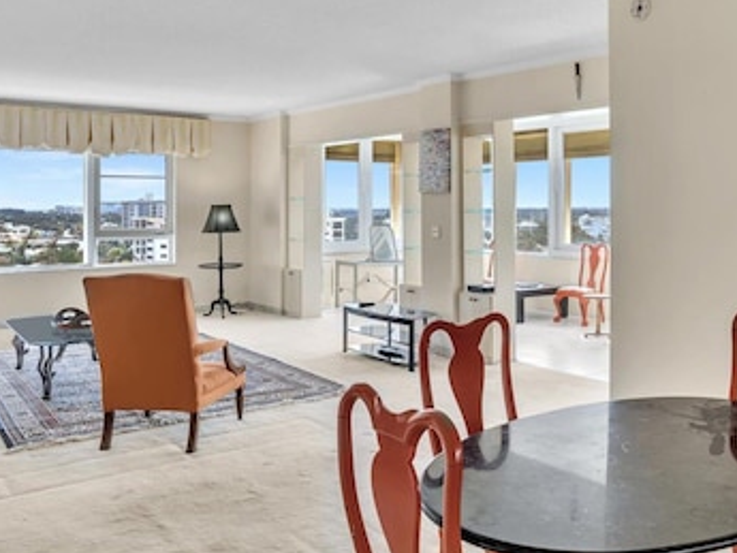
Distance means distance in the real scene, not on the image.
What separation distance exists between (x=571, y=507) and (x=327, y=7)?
133 inches

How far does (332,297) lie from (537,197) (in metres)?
2.76

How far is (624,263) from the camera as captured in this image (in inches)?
145

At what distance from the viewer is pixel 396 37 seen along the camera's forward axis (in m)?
5.01

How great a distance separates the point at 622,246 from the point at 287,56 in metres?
3.08

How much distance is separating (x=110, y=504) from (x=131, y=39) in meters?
3.02

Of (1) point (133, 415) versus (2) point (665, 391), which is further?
(1) point (133, 415)

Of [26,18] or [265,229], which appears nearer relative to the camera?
[26,18]

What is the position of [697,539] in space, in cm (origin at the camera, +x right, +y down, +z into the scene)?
(62, 50, 147)

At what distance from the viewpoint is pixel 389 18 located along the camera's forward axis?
14.8 feet

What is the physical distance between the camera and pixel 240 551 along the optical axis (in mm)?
3087

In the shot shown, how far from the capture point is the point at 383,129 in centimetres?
741

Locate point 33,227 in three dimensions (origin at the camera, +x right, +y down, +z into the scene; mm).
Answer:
(-3415, -529, 8689)

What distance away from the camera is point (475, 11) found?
4.30 m

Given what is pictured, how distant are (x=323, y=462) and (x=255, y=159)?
617 cm

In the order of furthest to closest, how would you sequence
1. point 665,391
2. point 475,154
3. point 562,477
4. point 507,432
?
1. point 475,154
2. point 665,391
3. point 507,432
4. point 562,477

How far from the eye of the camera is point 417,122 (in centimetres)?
694

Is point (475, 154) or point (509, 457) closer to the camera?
point (509, 457)

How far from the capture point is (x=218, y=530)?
330cm

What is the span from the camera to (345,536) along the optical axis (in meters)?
3.16

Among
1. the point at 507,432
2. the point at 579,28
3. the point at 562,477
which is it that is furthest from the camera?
the point at 579,28

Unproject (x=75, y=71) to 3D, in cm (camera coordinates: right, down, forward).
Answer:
(-228, -163, 653)

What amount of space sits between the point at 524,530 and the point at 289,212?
25.3ft
